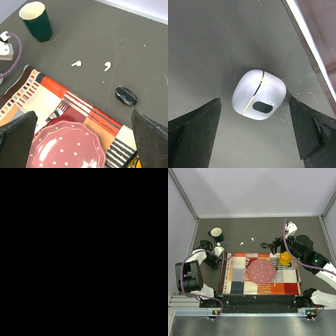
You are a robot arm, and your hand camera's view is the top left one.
Checking the pink plate at column 65, row 159 against the point at column 108, row 8, the farther from the camera turns out to be the point at column 108, row 8.
Out of the point at column 114, row 145 and the point at column 24, row 14, closest to the camera is the point at column 114, row 145.
The estimated depth of the point at column 37, row 123 from the camera is 47.4 centimeters.
The point at column 24, row 84 has a depth from the camera of 54.7 centimeters.
